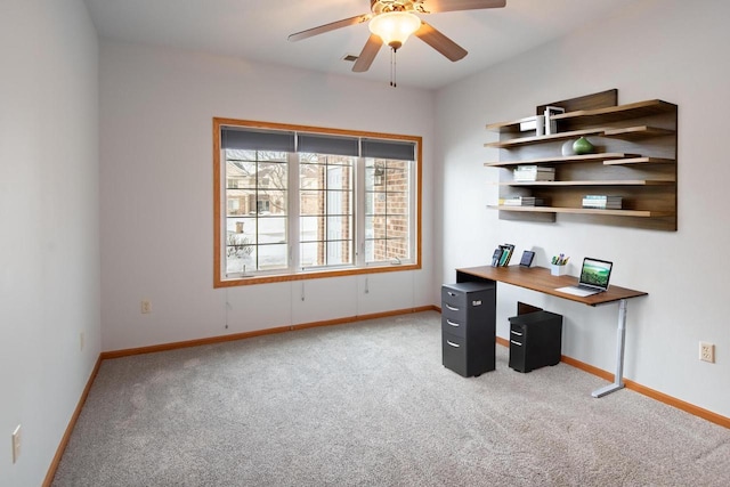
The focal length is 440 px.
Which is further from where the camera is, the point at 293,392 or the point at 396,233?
the point at 396,233

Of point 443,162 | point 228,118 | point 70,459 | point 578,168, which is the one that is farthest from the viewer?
point 443,162

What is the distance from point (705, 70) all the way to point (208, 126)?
3.83 meters

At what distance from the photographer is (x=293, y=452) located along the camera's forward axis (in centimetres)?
240

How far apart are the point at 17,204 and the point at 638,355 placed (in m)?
3.75

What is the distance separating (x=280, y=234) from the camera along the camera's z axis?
462cm

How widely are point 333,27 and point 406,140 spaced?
8.84 feet

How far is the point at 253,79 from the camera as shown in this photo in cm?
430

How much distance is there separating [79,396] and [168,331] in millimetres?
1222

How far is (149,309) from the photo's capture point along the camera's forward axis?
13.2 ft

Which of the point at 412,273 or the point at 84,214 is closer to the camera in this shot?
the point at 84,214

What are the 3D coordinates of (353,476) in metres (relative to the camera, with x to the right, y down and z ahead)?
(-0.06, 1.15, 2.19)

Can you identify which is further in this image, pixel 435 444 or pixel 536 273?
pixel 536 273

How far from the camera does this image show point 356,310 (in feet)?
16.4

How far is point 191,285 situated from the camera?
4.17 m

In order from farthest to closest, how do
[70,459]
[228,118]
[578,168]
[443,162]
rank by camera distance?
1. [443,162]
2. [228,118]
3. [578,168]
4. [70,459]

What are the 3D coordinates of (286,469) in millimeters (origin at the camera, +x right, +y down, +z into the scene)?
(-396, 1143, 2248)

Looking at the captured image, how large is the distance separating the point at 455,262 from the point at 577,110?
208cm

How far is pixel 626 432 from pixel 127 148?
168 inches

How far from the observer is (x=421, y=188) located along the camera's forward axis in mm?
5312

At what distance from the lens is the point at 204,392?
315 centimetres

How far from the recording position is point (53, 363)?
229 cm

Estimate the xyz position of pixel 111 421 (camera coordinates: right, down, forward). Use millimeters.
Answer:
(-1566, 1098, 2740)
